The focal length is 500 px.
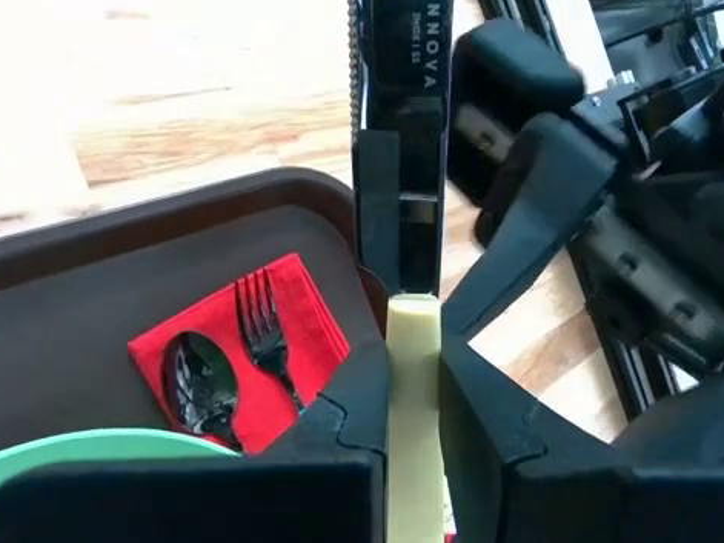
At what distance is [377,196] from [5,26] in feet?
0.963

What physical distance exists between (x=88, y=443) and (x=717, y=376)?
0.248 meters

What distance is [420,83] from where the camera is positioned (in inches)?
3.06

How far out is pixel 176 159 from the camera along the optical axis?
30.7cm

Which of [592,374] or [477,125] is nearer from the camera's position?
[477,125]

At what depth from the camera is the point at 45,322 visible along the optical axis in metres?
0.258

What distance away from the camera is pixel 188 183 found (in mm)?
309

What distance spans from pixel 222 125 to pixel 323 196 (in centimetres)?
7.9

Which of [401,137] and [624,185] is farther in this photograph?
[624,185]

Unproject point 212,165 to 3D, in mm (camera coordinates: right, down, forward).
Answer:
(-94, -67, 318)

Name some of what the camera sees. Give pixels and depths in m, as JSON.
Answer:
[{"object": "red napkin", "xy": [300, 309], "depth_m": 0.324}, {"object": "knife", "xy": [403, 136], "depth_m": 0.081}]

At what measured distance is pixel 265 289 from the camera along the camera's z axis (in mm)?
313

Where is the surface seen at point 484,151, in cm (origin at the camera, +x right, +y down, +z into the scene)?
(4.3, -4.2, 17.5)

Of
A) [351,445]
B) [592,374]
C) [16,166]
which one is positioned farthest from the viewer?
[592,374]

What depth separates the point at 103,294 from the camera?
27.4 cm

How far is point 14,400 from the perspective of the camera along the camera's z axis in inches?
9.74

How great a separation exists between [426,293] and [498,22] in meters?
0.106

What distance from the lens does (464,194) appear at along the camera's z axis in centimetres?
18.9
